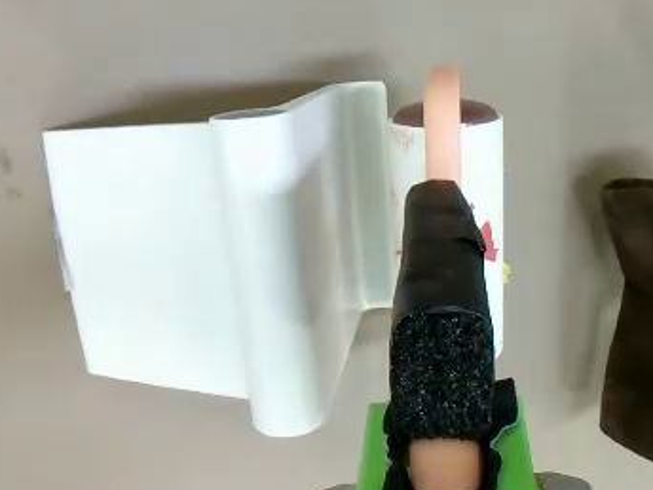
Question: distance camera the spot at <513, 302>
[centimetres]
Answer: The depth is 37.4cm.

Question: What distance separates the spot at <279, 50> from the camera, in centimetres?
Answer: Approximately 28.6cm.

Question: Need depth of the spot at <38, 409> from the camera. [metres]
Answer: It's about 0.278m away.

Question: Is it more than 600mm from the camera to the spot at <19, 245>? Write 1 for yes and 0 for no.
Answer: 0

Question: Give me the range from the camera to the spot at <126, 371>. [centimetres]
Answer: Roughly 27.1cm from the viewpoint.

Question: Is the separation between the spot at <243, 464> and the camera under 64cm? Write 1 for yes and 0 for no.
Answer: 1

